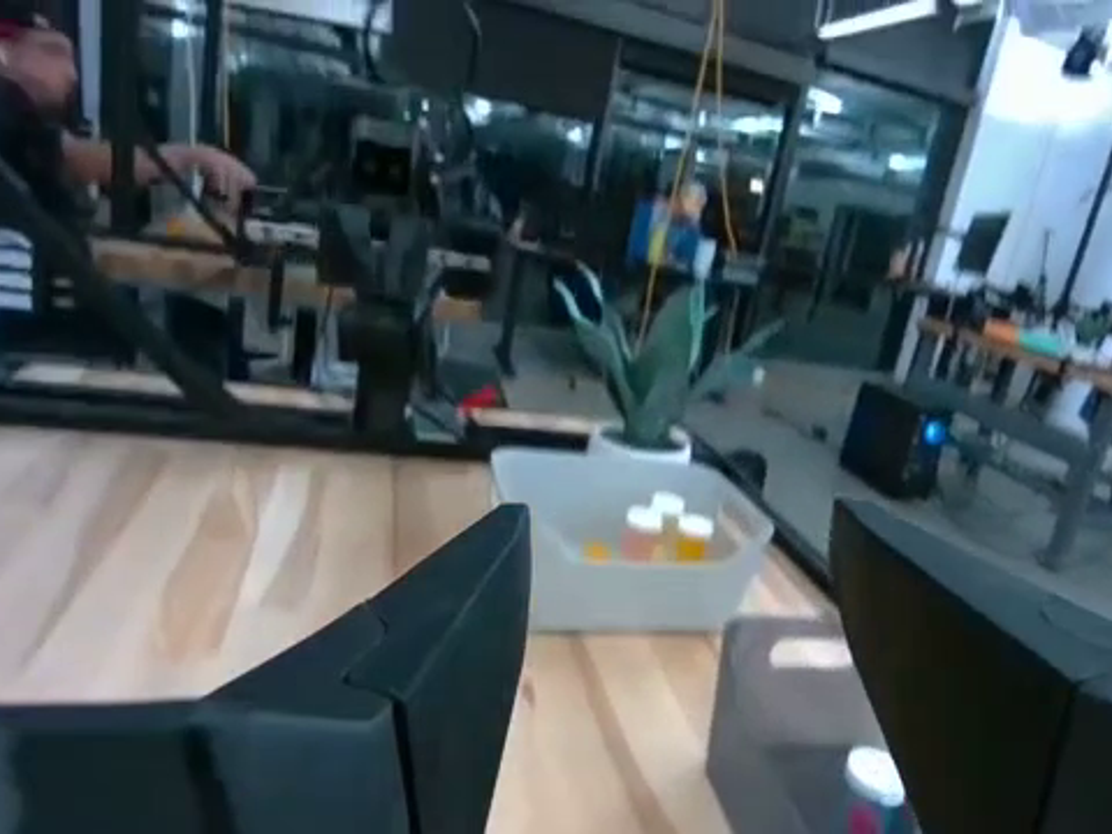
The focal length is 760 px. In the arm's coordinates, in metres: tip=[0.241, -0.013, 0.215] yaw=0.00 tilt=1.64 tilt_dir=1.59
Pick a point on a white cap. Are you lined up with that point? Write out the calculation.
White cap: pixel (874, 779)
Going straight down, the gripper lands: below the image
Offset right in the image ≈ 0.135 m
Offset up in the image ≈ 0.167 m
Image right, in the arm's axes = (cos(yaw), sin(yaw)) = (cos(0.00), sin(0.00)) = (1.000, 0.000)
Image up, in the arm's axes = (-sin(yaw), cos(yaw)) = (0.000, 1.000)
Move = offset right × image right + offset up × image up = 0.135 × (1.000, 0.000) + 0.167 × (0.000, 1.000) = (0.135, 0.167) m
New position = tip + move = (0.241, -0.013) + (0.135, 0.167) = (0.376, 0.154) m
Length of the move = √(0.135² + 0.167²) = 0.215 m
Lined up (within 0.02 m)? 0.215 ≥ 0.02, so no
